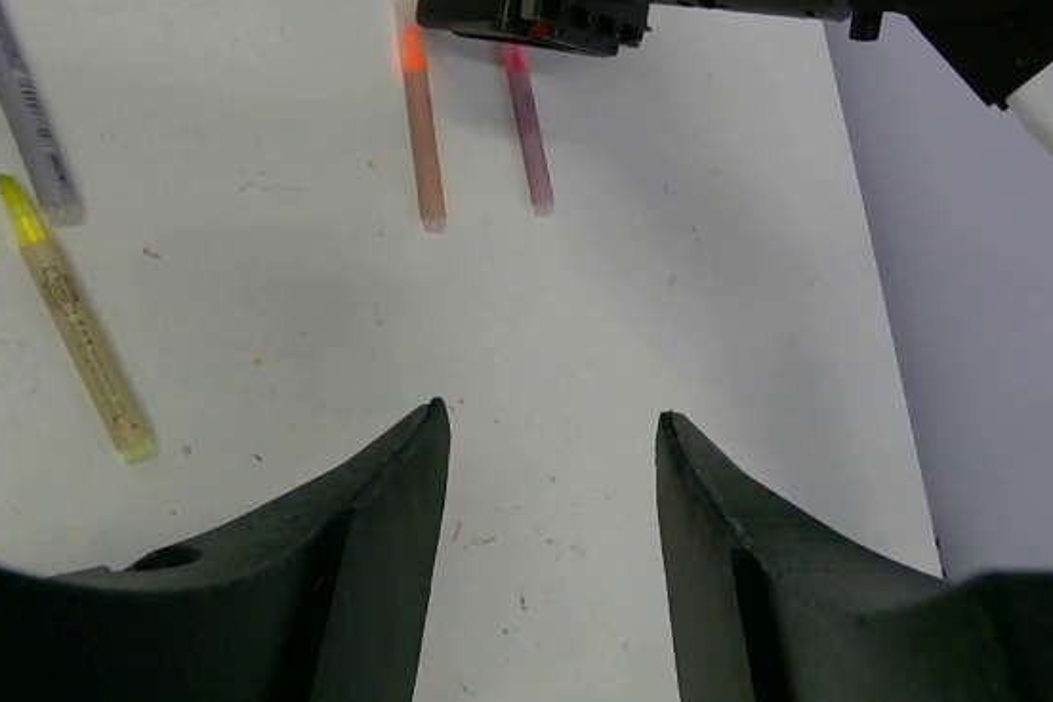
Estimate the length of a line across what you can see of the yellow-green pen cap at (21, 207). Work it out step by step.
Physical span ≈ 2.5 cm
Edge pixels: (7, 173), (35, 242)
Span in the image = sqrt((35 - 7)^2 + (242 - 173)^2) = 74 px
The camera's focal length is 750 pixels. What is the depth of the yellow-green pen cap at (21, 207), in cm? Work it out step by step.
Distance = focal length * physical span / span in the image = 750 * 2.5 / 74 = 25.3 cm
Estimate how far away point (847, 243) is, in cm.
66.7
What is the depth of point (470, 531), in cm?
35.3
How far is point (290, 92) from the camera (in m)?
0.331
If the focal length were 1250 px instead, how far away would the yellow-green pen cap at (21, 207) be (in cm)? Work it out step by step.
Distance = focal length * physical span / span in the image = 1250 * 2.5 / 74 = 42.2 cm
